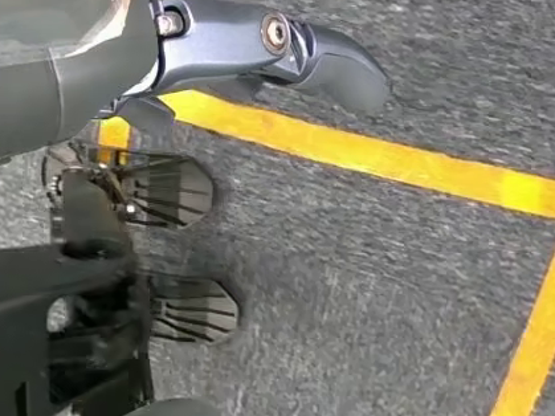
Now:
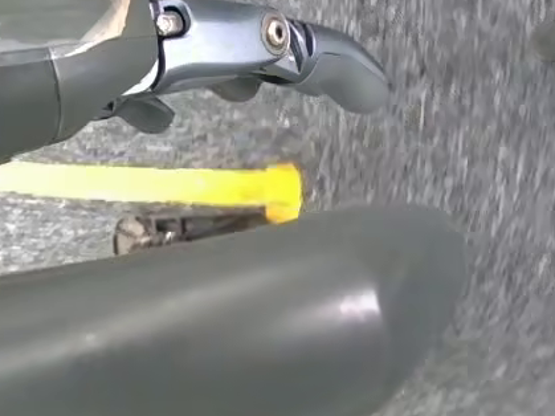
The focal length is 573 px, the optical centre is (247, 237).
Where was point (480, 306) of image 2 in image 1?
[428, 294]
